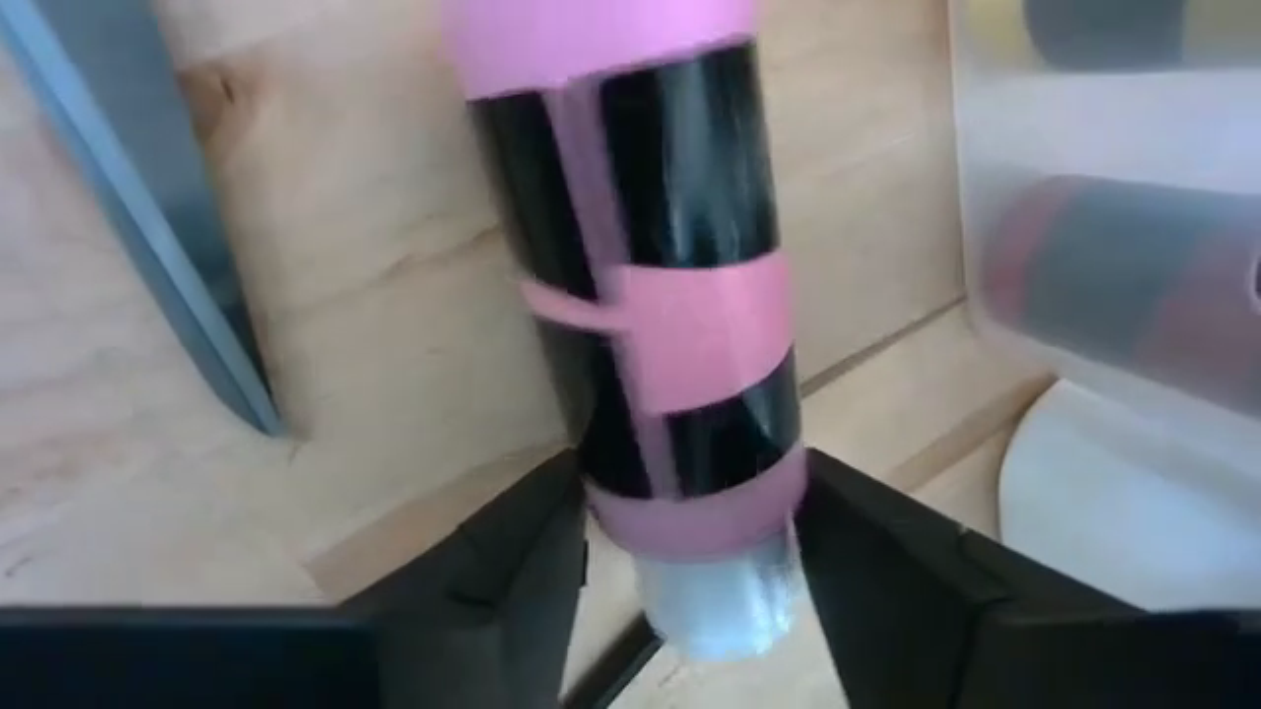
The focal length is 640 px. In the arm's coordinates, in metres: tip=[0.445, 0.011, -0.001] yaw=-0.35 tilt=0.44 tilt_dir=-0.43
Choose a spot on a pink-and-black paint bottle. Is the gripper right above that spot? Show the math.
Pink-and-black paint bottle: pixel (611, 81)
Going straight down, the gripper lands at: (695, 472)
Offset right in the image ≈ -0.023 m
Offset up in the image ≈ 0.061 m
Image right, in the arm's axes = (cos(yaw), sin(yaw)) = (cos(-0.35), sin(-0.35)) = (0.939, -0.343)
Image up, in the arm's axes = (-sin(yaw), cos(yaw)) = (0.343, 0.939)
Move = offset right · image right + offset up · image up = -0.023 · (0.939, -0.343) + 0.061 · (0.343, 0.939) = (-0.001, 0.065) m
New position = tip + move = (0.445, 0.011) + (-0.001, 0.065) = (0.444, 0.076) m
Distance to move = √((-0.001)² + 0.065²) = 0.065 m
Lined up (within 0.02 m)? 0.065 ≥ 0.02, so no
